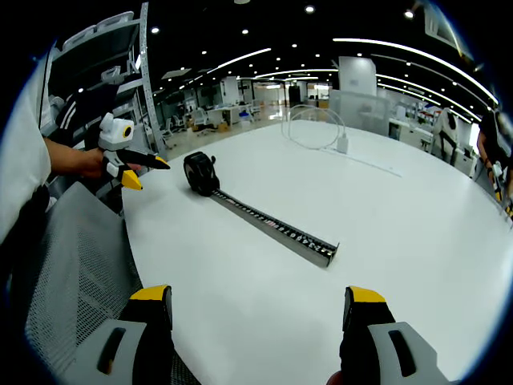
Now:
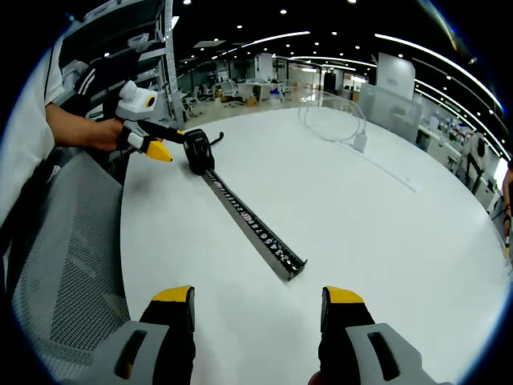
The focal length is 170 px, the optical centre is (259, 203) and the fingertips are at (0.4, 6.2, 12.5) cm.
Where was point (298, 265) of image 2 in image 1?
[332, 250]
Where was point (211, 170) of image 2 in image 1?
[217, 190]
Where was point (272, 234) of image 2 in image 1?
[299, 232]
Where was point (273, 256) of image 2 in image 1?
[308, 249]
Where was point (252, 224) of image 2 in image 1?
[278, 228]
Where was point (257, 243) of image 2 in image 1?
[289, 243]
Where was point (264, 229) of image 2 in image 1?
[291, 230]
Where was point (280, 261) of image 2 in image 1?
[316, 252]
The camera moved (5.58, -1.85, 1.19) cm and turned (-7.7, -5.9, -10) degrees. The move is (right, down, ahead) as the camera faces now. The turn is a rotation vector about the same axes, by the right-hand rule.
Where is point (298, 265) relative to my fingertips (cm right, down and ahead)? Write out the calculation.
Same point in image 1: (332, 250)
Lens distortion: too large to triangulate
Depth by eye: about 17.2 cm
Right of the camera: about 4.3 cm
Down from the camera: about 6.7 cm
From the fingertips = (right, down, depth) - fingertips = (4.3, 6.7, 17.2) - (0.4, 6.2, 12.5) = (3.9, 0.5, 4.7) cm
Is that point where the fingertips would close? no
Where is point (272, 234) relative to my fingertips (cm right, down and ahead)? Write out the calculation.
Same point in image 1: (299, 232)
Lens distortion: small
With the camera's turn undone = (299, 232) rotated by (7.7, 5.9, 10) degrees = (313, 218)
Shift in x = 313 - 272 = 41 px
Pixels from centre = 313 - 259 = 54 px
Depth = (focal length * move right - pixels from centre * move ahead) / shift = (170 * 5.58 - 54 * 1.19) / 41 = (948.6 - 64.26) / 41 = 884.34 / 41 = 21.6 cm
Right of the camera = (x - centre x) * depth / focal length = (272 - 259) * 21.6 / 170 = 1.7 cm
Down from the camera = (y - centre y) * depth / focal length = (234 - 203) * 21.6 / 170 = 3.9 cm
From the fingertips = (right, down, depth) - fingertips = (1.7, 3.9, 21.6) - (0.4, 6.2, 12.5) = (1.3, -2.3, 9.1) cm
Is that point where the fingertips would close? no
